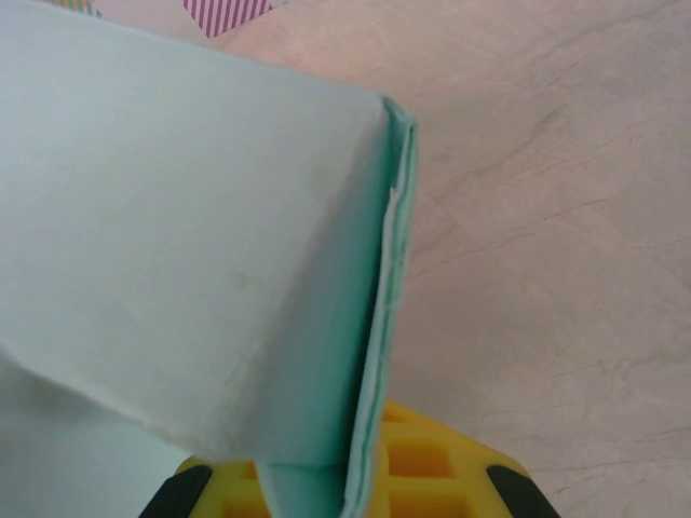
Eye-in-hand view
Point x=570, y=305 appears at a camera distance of 21.7 centimeters.
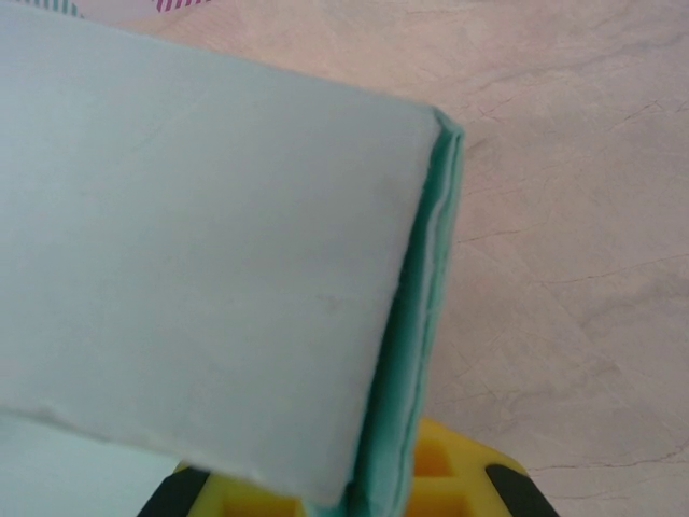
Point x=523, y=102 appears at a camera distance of 27.7 centimeters.
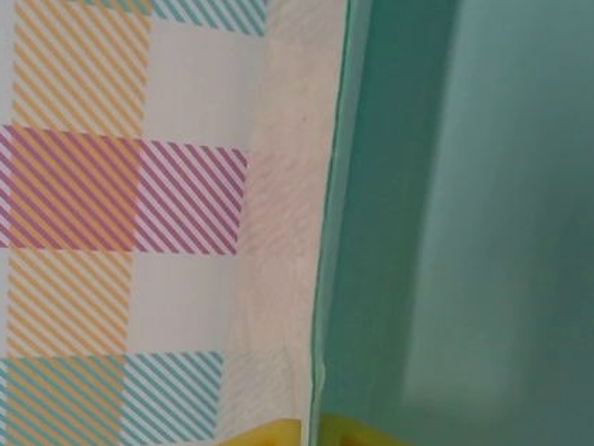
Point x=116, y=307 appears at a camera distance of 44.0 centimeters.
